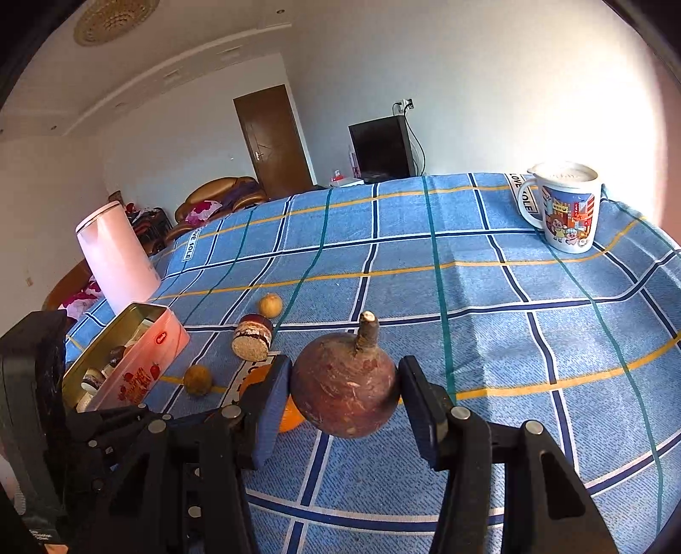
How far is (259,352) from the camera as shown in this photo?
0.692 ft

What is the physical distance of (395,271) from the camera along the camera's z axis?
0.28 m

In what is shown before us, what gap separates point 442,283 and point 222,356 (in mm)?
223

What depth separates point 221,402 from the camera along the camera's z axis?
18.3cm

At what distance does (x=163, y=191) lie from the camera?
10.635ft

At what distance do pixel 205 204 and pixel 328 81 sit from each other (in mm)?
2237

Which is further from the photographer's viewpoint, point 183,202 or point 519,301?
point 183,202

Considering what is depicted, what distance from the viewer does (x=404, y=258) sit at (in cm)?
29.4

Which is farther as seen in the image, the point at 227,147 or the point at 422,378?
the point at 227,147

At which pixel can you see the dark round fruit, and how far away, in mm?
[344,383], 95 mm

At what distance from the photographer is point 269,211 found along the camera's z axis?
1.430 feet

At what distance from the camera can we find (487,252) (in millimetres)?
263

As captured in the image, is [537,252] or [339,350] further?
[537,252]

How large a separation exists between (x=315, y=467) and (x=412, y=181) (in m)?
0.39

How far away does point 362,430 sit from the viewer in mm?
98

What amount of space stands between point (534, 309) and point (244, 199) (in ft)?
11.38

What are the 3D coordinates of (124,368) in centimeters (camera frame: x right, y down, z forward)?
(-21.8, 7.4, 18.4)

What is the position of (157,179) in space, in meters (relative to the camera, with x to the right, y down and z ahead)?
(-2.975, -1.828, 3.105)
